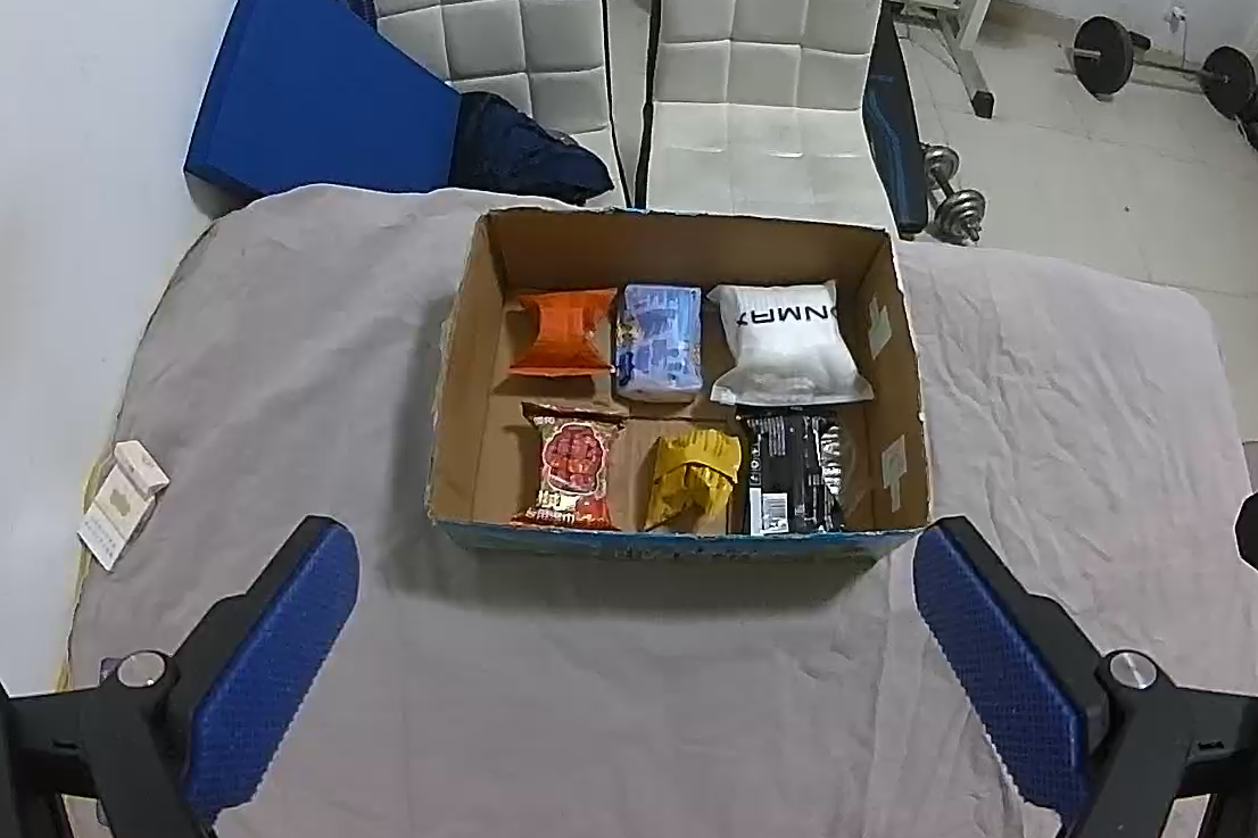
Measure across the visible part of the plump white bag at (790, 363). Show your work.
Real span ≈ 9.5 cm
Endpoints: (788, 287), (792, 405)
Apparent span = √((792 − 788)² + (405 − 287)²) = 118 px
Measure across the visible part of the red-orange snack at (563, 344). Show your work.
Real span ≈ 6.7 cm
Endpoints: (563, 291), (563, 375)
Apparent span = 375 − 291 = 84 px
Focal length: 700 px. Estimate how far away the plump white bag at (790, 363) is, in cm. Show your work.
Distance from the camera = focal length × real span ÷ apparent span = 700 × 9.5 ÷ 118 = 56.4 cm
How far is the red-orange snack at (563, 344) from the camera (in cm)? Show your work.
Distance from the camera = focal length × real span ÷ apparent span = 700 × 6.7 ÷ 84 = 55.8 cm
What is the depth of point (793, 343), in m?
0.532
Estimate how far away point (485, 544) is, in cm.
47.8
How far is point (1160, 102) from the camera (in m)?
2.031
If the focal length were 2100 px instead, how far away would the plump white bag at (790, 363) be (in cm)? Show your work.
Distance from the camera = focal length × real span ÷ apparent span = 2100 × 9.5 ÷ 118 = 169.1 cm
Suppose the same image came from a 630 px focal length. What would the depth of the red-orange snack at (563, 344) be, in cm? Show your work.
Distance from the camera = focal length × real span ÷ apparent span = 630 × 6.7 ÷ 84 = 50.2 cm
